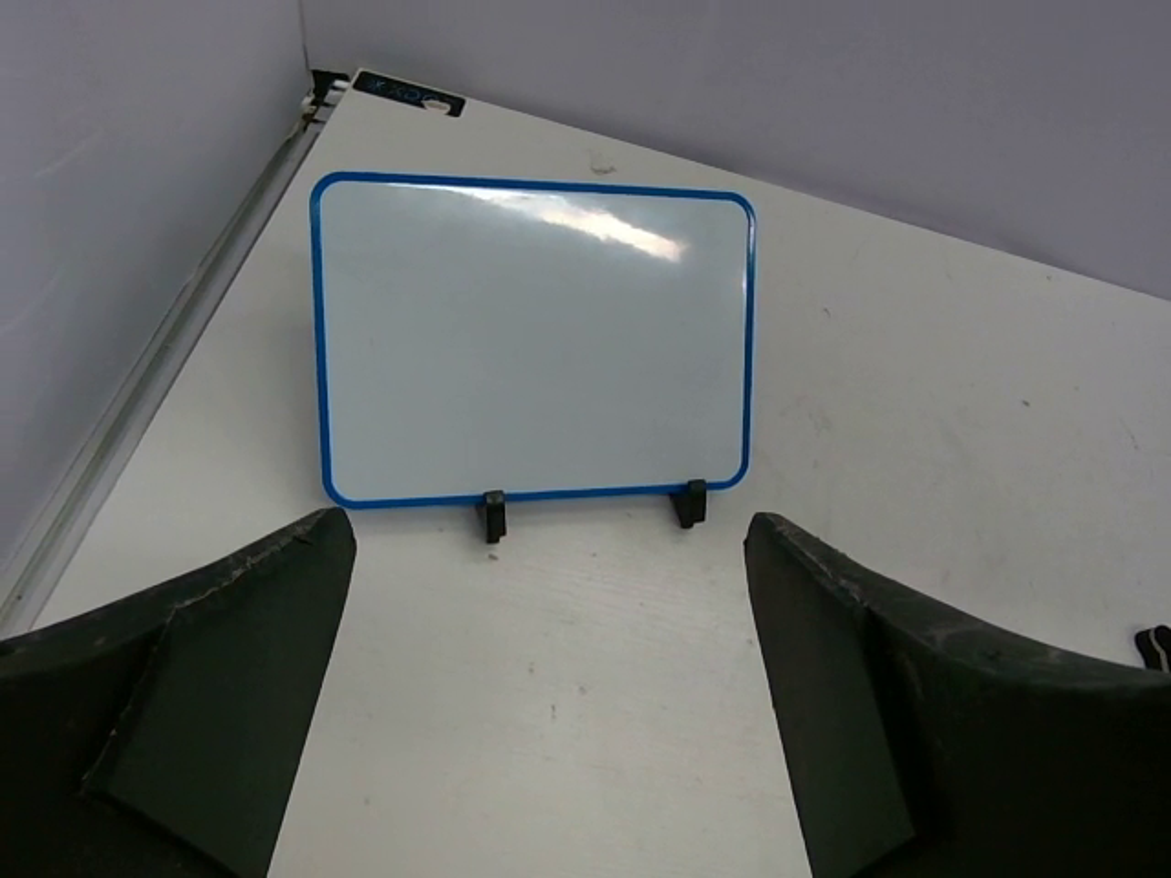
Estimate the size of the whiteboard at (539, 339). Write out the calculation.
True size ≈ 29.3 cm
Edge pixels: (317, 339), (751, 339)
Apparent size = 751 − 317 = 434 px
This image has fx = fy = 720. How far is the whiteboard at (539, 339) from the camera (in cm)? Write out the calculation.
Depth = focal length × true size ÷ apparent size = 720 × 29.3 ÷ 434 = 48.6 cm
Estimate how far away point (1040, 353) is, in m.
0.713
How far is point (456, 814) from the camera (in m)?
0.410
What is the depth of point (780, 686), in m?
0.126
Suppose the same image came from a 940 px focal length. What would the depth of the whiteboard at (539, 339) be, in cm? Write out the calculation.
Depth = focal length × true size ÷ apparent size = 940 × 29.3 ÷ 434 = 63.5 cm
